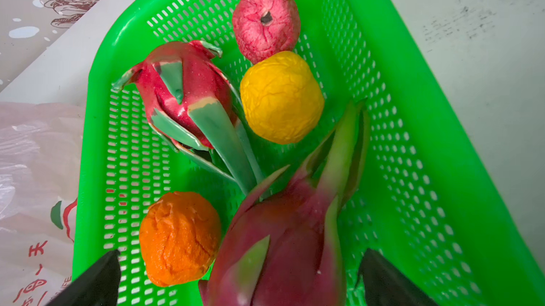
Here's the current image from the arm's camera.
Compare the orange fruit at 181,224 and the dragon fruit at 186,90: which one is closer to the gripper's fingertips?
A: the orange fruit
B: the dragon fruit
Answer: A: the orange fruit
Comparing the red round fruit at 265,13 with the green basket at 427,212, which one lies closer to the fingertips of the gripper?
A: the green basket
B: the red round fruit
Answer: A: the green basket
